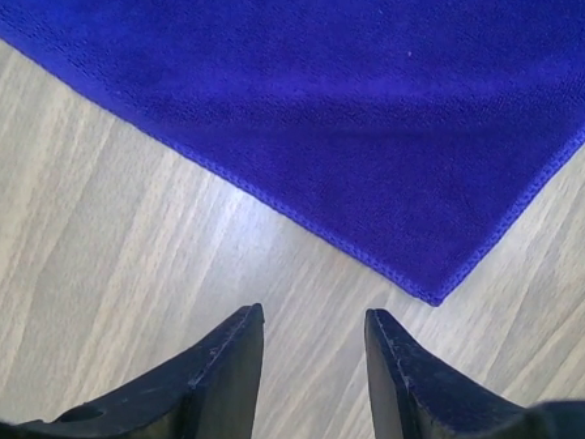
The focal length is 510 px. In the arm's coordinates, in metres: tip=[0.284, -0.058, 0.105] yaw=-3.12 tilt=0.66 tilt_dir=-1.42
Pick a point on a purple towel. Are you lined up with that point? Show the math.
Purple towel: pixel (395, 92)
Going straight down, the gripper lands at: (341, 250)
Error right in the image ≈ 0.024 m
Error up in the image ≈ 0.070 m
Image right, in the arm's axes = (cos(yaw), sin(yaw)) = (cos(-3.12), sin(-3.12)) = (-1.000, -0.022)
Image up, in the arm's axes = (-sin(yaw), cos(yaw)) = (0.022, -1.000)
Move = error right * image right + error up * image up = 0.024 * (-1.000, -0.022) + 0.070 * (0.022, -1.000) = (-0.022, -0.071) m
Goal = tip + move = (0.284, -0.058) + (-0.022, -0.071) = (0.262, -0.129) m
Distance to move = sqrt((-0.022)^2 + (-0.071)^2) = 0.074 m
Lined up (within 0.02 m)? 0.074 >= 0.02, so no
